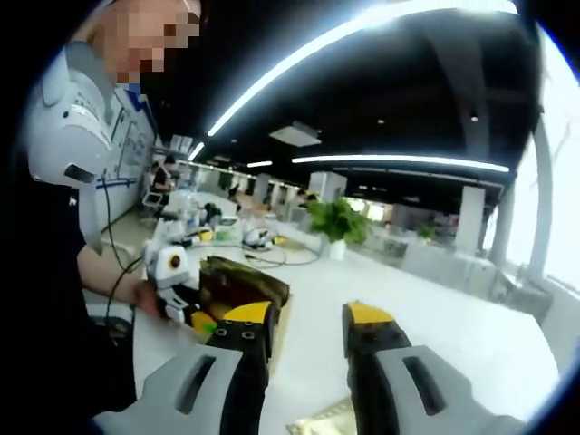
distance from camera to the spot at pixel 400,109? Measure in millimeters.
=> Close to 2307 millimeters.
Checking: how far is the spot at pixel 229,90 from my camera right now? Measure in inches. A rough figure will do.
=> I'd estimate 107 inches.
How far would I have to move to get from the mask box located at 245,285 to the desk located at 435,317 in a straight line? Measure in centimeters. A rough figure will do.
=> 61 centimeters
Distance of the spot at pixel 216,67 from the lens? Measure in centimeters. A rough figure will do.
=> The depth is 205 centimeters.
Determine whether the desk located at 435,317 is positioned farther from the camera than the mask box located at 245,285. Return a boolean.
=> True
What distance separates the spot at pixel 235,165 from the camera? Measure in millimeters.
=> Somewhere near 5758 millimeters.
